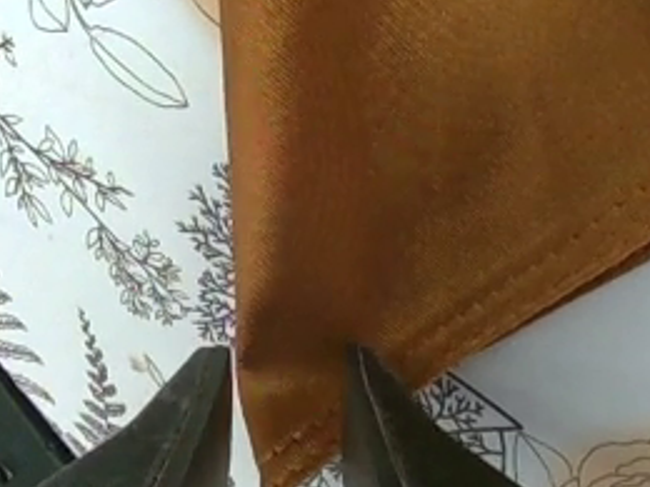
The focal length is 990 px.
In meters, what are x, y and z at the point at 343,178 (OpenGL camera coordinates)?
(0.003, 0.009, -0.138)

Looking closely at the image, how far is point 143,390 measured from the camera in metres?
0.190

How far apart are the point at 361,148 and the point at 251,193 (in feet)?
0.066

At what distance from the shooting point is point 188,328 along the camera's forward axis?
6.93 inches

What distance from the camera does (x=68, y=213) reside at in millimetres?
178

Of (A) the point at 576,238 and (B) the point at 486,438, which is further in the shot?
(B) the point at 486,438

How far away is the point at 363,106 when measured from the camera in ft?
0.433

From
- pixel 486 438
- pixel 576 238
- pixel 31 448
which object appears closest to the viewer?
pixel 576 238

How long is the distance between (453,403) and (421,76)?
0.054 m

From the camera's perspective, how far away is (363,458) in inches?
4.47

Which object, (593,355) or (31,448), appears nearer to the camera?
(593,355)

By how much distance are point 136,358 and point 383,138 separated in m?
0.078

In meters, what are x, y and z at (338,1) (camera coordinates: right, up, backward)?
(0.002, 0.031, -0.127)

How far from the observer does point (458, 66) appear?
0.412ft

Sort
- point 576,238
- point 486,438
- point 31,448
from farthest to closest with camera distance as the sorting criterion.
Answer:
point 31,448
point 486,438
point 576,238

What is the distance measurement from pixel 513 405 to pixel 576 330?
0.057ft

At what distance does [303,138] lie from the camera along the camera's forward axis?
5.36 inches

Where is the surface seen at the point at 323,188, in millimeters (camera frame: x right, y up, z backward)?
(0, 8, -139)

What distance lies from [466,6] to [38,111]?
8.4 centimetres

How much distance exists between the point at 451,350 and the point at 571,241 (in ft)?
0.084

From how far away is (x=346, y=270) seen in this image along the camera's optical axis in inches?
5.67

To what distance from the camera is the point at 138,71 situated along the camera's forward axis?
0.156m
